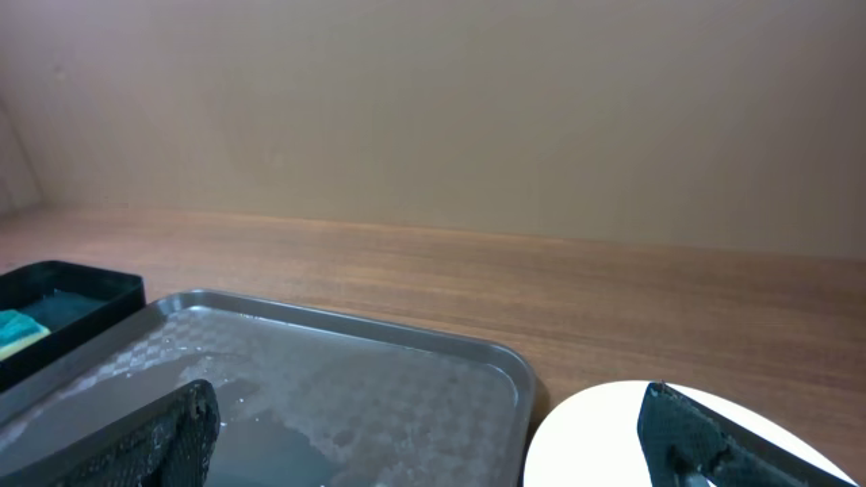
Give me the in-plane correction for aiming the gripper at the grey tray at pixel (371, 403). 4.6 centimeters to the left; 18.5 centimeters down
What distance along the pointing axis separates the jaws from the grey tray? 18.6 centimeters
